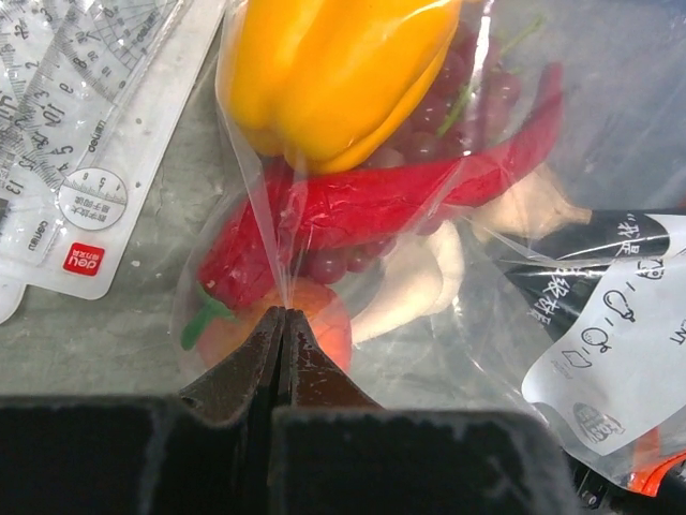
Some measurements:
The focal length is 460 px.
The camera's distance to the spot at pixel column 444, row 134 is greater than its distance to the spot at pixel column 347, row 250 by three centimetres.
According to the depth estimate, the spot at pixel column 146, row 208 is nineteen centimetres from the camera.
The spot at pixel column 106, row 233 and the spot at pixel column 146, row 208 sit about two centimetres from each other.
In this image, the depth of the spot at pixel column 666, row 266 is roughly twenty centimetres.
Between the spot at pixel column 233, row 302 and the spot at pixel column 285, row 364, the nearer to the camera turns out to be the spot at pixel column 285, row 364.
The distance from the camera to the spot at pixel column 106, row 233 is eighteen centimetres.
